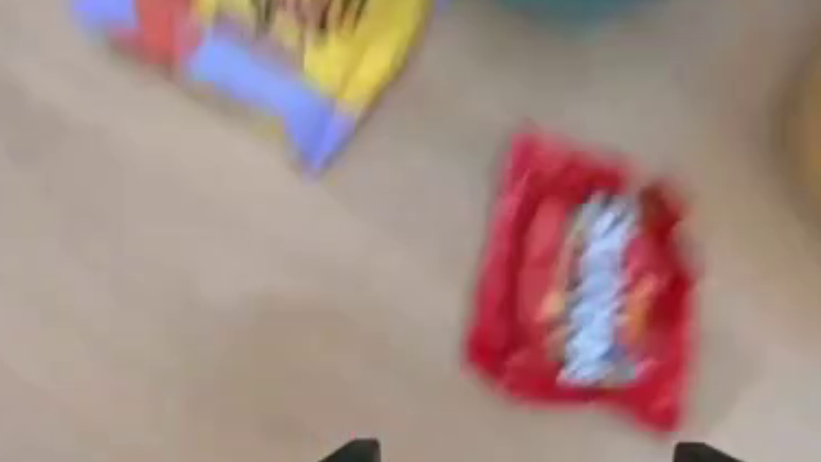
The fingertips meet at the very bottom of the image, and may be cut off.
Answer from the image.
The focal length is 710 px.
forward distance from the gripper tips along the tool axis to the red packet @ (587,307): 4 inches
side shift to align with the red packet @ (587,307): right 1 inch
